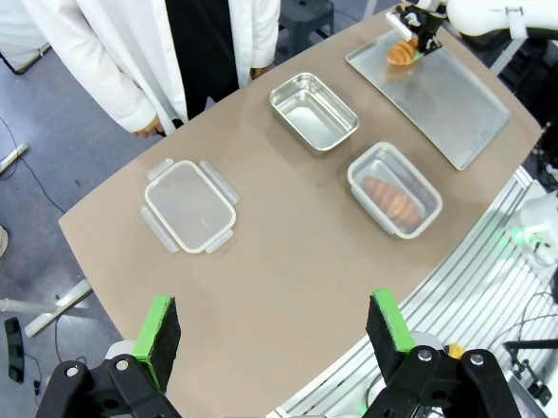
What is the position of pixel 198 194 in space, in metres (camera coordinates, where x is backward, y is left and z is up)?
(-0.696, 0.166, 0.030)

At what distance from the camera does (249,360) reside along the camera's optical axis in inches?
23.86

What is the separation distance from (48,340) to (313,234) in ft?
5.11

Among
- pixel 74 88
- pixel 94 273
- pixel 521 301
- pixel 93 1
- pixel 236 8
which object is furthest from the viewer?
pixel 74 88

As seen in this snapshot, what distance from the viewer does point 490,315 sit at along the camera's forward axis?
2.547ft

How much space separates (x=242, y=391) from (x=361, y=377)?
29.5 centimetres

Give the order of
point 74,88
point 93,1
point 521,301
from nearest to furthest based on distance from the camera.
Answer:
point 93,1, point 521,301, point 74,88

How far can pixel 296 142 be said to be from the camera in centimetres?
74.4

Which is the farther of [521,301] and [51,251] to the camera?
[51,251]

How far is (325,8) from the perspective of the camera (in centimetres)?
150.3

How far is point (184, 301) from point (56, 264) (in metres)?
1.30

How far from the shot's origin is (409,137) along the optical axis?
2.497ft

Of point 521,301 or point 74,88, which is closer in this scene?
point 521,301

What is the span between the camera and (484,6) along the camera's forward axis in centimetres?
45.1

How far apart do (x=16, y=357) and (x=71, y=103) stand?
4.985 feet

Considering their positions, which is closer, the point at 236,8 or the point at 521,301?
the point at 236,8

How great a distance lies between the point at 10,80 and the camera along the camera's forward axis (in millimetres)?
1834

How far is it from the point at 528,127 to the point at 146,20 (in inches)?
39.54

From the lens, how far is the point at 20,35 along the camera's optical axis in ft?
5.57

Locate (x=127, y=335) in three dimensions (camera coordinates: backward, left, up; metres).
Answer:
(-0.611, 0.302, -0.254)

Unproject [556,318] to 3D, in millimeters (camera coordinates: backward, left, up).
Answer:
(-775, -861, -340)

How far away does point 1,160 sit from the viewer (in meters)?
1.65

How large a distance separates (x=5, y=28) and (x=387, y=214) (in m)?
2.59
